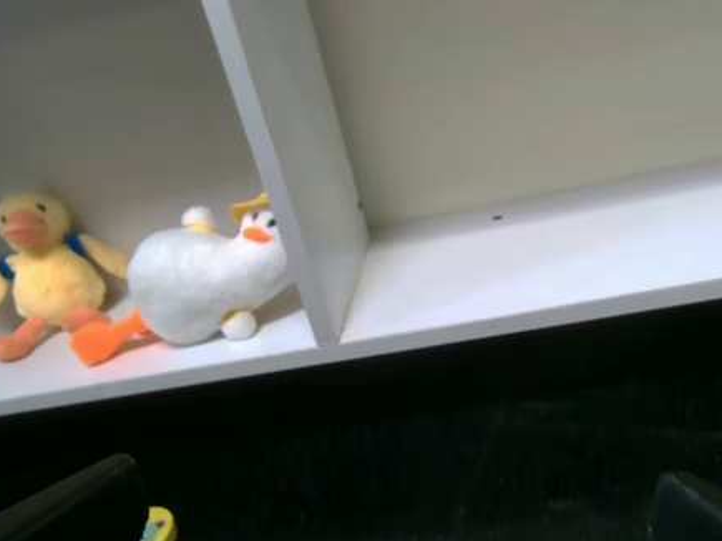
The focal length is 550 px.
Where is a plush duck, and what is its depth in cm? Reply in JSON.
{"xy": [50, 276], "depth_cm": 42.0}
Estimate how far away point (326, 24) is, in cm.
41.3
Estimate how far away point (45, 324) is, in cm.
42.5
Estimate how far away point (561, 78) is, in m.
0.433
